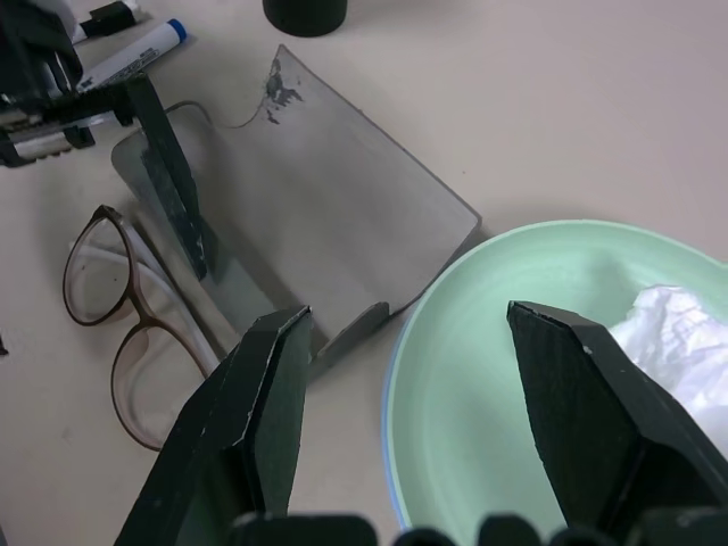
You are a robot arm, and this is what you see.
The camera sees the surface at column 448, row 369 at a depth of 0.204 meters.
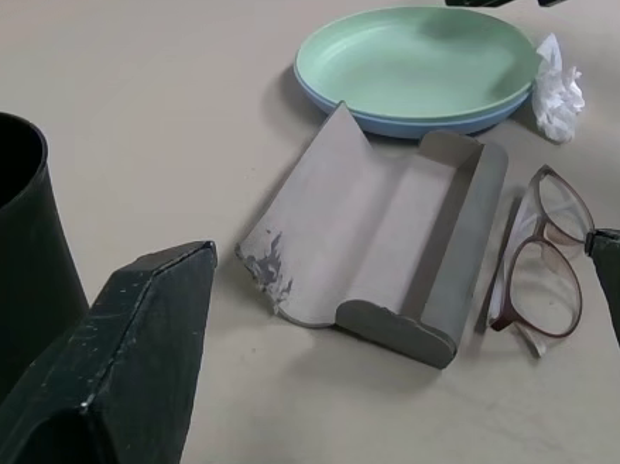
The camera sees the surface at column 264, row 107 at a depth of 0.418 meters.
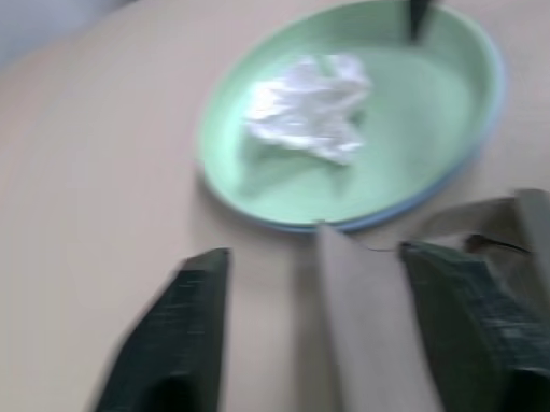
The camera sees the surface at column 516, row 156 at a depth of 0.225 meters.
